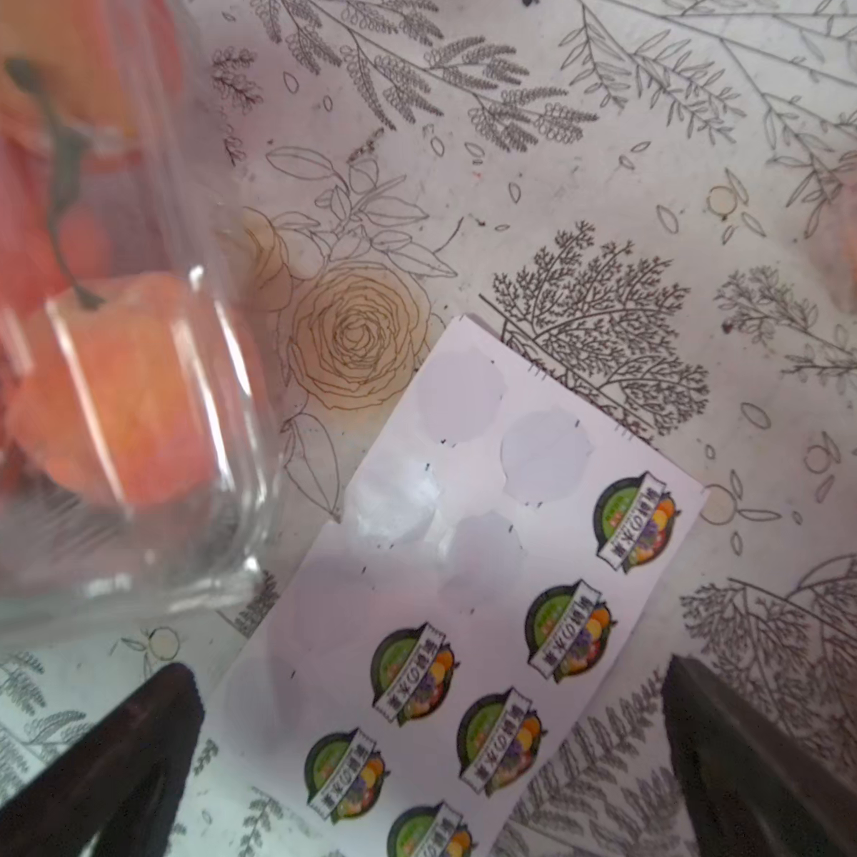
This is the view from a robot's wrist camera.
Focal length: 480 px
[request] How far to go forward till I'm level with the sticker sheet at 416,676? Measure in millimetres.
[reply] 18
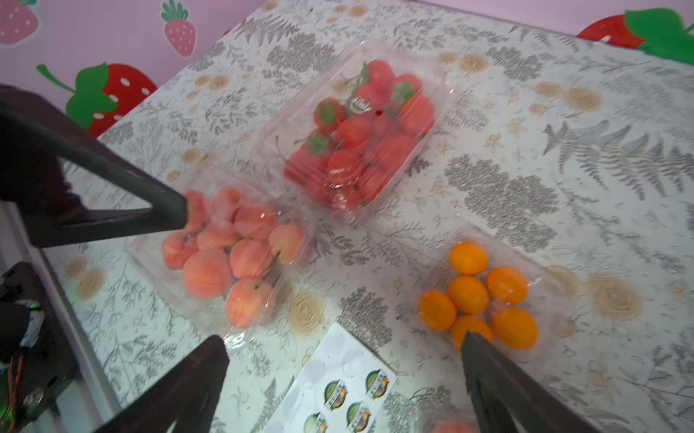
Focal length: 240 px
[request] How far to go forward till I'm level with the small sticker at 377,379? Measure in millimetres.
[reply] 72
